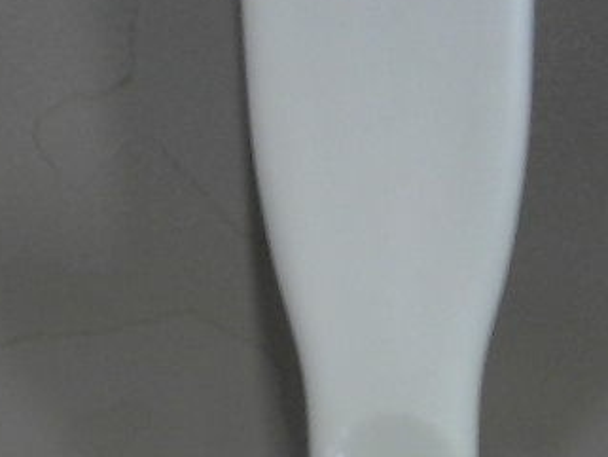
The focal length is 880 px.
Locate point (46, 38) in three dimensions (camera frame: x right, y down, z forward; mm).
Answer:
(-51, -38, 179)

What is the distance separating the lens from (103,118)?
180mm

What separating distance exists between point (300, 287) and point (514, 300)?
0.174 feet

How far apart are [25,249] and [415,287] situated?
3.33 inches

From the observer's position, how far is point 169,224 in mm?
183

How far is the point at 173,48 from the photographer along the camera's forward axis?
178 mm

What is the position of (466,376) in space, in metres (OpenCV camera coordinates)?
(0.029, 0.026, 0.154)

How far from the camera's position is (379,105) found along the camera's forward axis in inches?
5.97

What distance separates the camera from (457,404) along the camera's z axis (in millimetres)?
153

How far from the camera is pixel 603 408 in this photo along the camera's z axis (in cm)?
18.5

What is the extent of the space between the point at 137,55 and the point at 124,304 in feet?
0.167

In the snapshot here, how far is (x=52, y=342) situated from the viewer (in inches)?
7.36

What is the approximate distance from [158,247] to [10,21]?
0.174ft

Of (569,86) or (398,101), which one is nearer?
(398,101)

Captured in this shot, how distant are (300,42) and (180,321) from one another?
65mm

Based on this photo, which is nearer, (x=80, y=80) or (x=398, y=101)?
(x=398, y=101)

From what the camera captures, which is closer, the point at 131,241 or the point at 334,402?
the point at 334,402

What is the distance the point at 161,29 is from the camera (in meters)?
0.178

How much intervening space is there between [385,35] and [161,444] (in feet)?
0.324

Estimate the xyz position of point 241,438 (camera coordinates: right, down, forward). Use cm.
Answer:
(-1.4, 4.6, 18.8)

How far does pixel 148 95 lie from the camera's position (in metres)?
0.180
